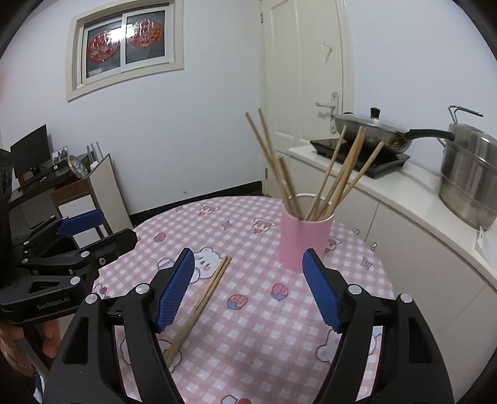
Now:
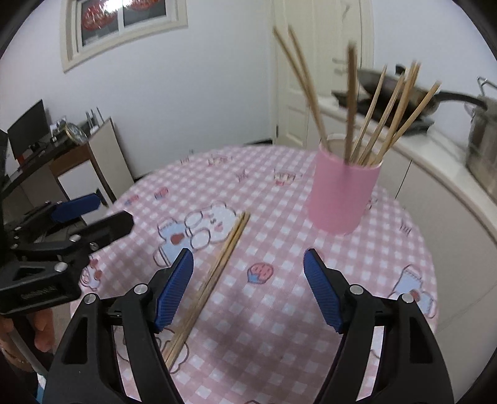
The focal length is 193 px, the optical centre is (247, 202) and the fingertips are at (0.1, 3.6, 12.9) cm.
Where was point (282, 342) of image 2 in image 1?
[252, 351]
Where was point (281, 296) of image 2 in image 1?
[252, 319]
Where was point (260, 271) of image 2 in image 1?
[237, 300]
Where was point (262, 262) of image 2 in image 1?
[239, 294]
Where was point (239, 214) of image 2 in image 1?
[223, 257]
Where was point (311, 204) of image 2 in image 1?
[280, 249]
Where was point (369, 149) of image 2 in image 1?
[326, 203]
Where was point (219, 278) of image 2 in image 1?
[206, 305]
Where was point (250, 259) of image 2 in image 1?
[230, 291]
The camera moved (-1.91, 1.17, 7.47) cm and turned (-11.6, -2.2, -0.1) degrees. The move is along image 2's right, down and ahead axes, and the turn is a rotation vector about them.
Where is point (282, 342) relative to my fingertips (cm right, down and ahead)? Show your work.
In image 1: (252, 351)
Lens distortion: too large to triangulate
Depth by eye ~ 14.6 cm
Right of the camera ~ 3.3 cm
Down from the camera ~ 13.3 cm
From the fingertips = (right, down, depth) - fingertips = (3.3, 13.3, 14.6) - (0.1, 3.6, 12.9) = (3.2, 9.7, 1.7) cm
Would closing now pinch that exact spot? no
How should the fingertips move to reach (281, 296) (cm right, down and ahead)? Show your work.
In image 1: (252, 319)
Lens distortion: too large to triangulate
Depth by eye ~ 18.3 cm
Right of the camera ~ 3.5 cm
Down from the camera ~ 9.9 cm
From the fingertips = (right, down, depth) - fingertips = (3.5, 9.9, 18.3) - (0.1, 3.6, 12.9) = (3.4, 6.3, 5.4) cm
Would closing now pinch that exact spot? no
